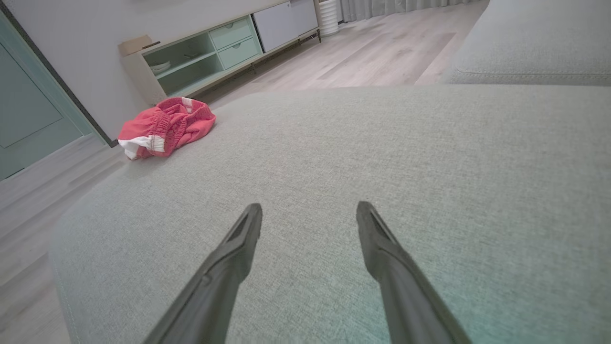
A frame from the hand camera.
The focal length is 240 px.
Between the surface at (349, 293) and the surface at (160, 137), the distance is 34.5 centimetres.
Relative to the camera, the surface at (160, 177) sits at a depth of 32.0 centimetres.
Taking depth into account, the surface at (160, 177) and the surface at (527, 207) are 38.0 centimetres apart.
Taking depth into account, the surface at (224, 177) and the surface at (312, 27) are 291.2 centimetres apart.
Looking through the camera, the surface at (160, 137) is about 34.1 centimetres away.
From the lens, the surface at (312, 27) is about 255.5 centimetres away.
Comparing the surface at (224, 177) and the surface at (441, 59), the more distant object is the surface at (441, 59).
